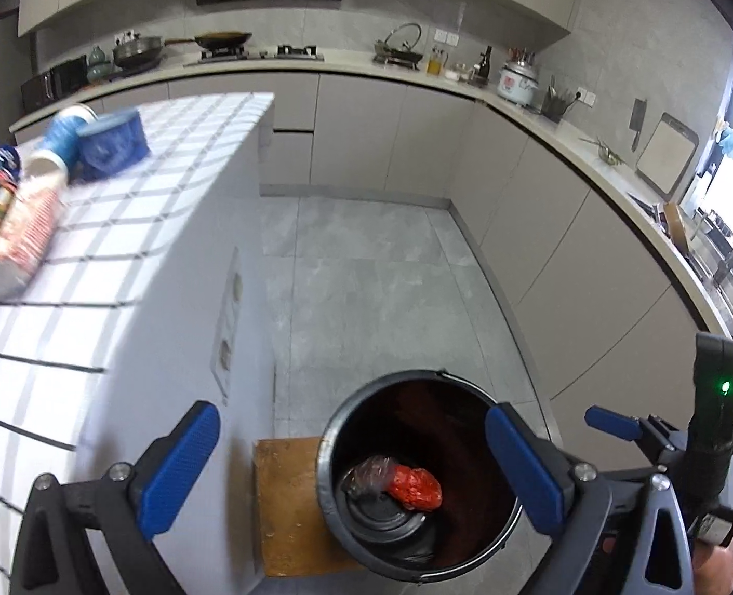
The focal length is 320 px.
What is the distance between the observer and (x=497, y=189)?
1381 millimetres

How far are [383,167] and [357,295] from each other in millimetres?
822

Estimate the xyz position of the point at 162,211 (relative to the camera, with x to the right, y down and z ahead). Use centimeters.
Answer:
(-14.9, -6.6, 19.4)

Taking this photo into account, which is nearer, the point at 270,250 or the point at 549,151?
the point at 549,151

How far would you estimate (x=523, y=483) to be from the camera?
0.243ft

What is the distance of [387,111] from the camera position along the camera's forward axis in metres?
1.435

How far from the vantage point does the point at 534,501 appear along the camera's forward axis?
0.065 meters

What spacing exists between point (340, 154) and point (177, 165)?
4.961 feet

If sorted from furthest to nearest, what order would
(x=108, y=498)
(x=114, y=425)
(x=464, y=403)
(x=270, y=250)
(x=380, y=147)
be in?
(x=380, y=147) > (x=270, y=250) > (x=464, y=403) > (x=114, y=425) > (x=108, y=498)

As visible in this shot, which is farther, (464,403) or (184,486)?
(464,403)

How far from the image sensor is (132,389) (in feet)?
0.419

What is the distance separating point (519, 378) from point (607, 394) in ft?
1.466

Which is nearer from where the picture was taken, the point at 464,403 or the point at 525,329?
the point at 464,403

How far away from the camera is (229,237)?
340 mm

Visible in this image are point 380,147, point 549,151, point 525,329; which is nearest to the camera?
point 549,151

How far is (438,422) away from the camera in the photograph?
0.435 metres

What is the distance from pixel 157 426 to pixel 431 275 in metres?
1.442

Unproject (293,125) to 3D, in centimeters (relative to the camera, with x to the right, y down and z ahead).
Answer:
(-36.2, -89.1, 143.5)

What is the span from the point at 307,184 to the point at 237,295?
4.876 ft

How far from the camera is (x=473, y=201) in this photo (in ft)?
5.286

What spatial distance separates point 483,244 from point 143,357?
5.340 ft

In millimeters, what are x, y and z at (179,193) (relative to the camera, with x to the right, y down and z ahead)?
(-147, -85, 212)

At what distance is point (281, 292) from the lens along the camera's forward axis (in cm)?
128.2
